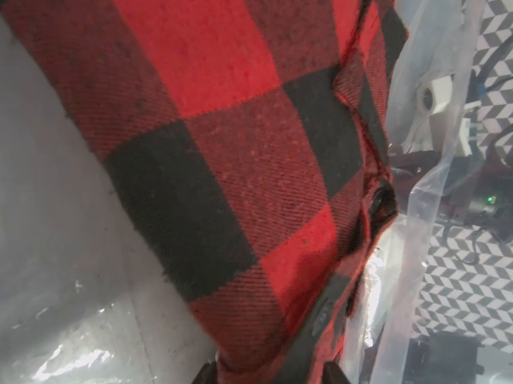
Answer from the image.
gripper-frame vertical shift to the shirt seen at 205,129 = 7.4 centimetres up
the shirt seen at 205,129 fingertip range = 7.5 centimetres
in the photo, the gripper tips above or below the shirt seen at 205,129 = below
